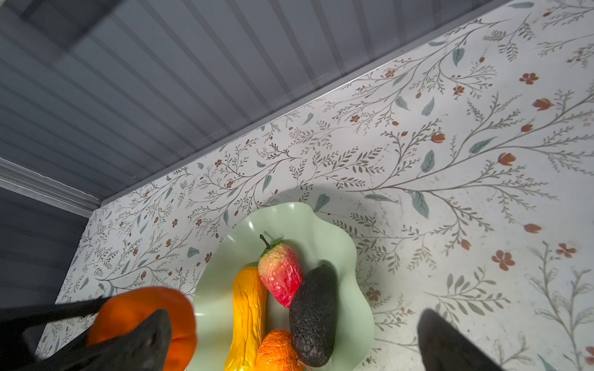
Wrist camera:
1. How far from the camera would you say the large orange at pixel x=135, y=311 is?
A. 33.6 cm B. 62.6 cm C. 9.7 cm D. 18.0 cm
D.
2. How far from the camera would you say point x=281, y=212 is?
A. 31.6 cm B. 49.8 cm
A.
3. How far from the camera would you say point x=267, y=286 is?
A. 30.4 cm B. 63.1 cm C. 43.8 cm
A.
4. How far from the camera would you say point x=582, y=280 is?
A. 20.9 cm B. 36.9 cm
A.
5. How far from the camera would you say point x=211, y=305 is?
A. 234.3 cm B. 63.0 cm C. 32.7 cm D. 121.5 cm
C.
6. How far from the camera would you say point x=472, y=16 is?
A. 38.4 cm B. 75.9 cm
A.
